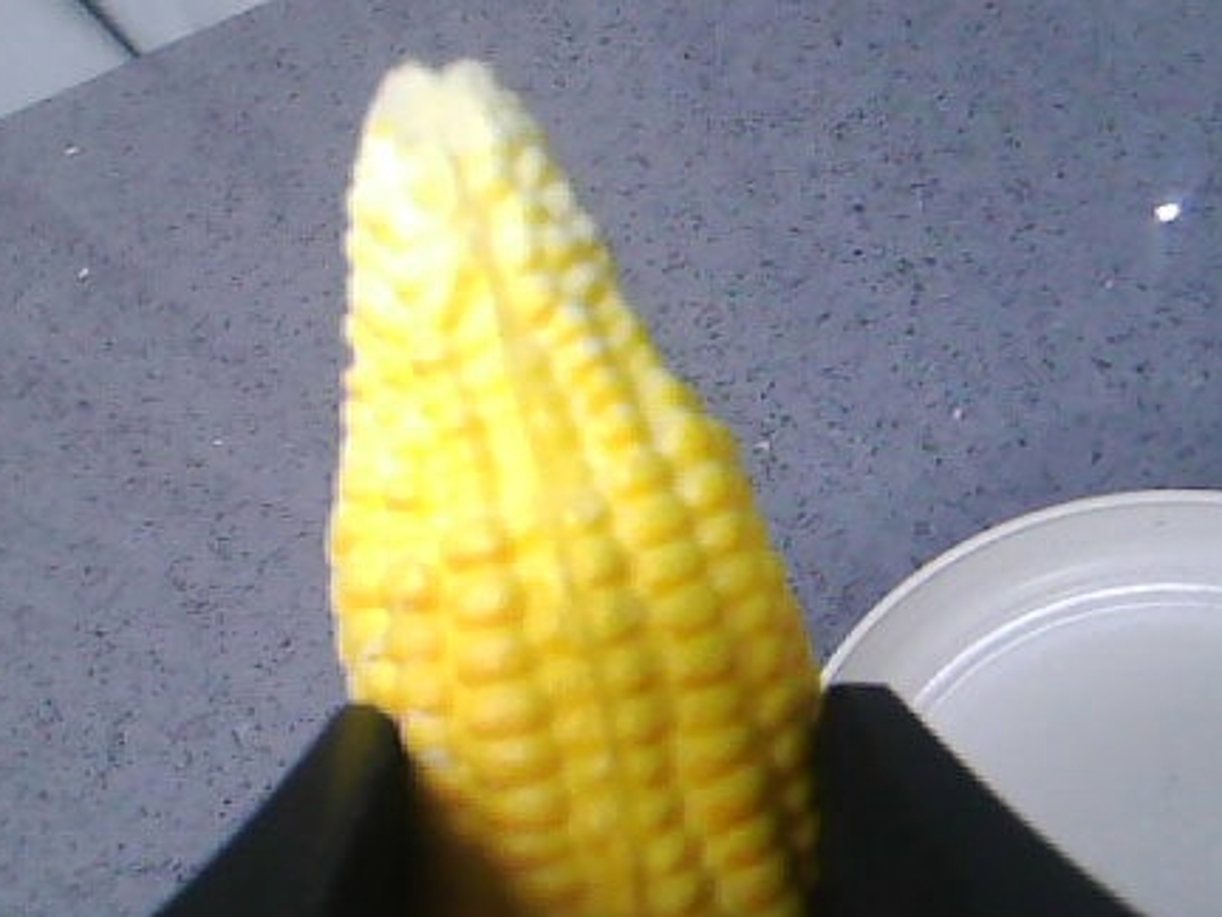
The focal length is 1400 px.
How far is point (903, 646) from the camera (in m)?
0.365
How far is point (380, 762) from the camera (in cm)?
10.2
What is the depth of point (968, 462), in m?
0.403
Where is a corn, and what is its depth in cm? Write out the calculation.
Location: (561, 592)
Endpoints: (342, 664), (789, 593)
Span in the image = sqrt((789 - 342)^2 + (664 - 593)^2) = 453 px
Real span: about 3.4 cm
Distance = focal length * real span / span in the image = 1400 * 3.4 / 453 = 10.5 cm
